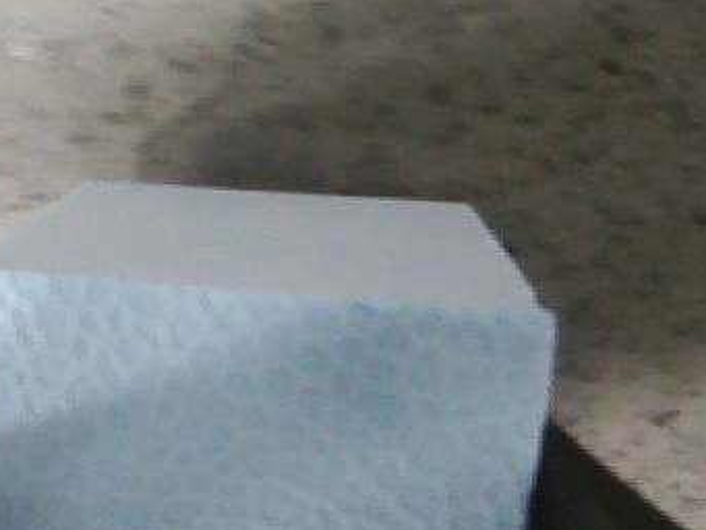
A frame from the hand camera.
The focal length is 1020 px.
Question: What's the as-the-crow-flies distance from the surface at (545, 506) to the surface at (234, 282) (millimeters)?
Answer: 36 millimeters.

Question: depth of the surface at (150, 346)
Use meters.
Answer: 0.101 meters.

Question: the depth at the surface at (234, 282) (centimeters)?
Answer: 10.2 centimeters.

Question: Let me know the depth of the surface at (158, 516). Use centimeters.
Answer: 10.5 centimeters.

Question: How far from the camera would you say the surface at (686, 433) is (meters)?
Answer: 0.177 meters.

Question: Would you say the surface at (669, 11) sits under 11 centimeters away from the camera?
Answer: No.

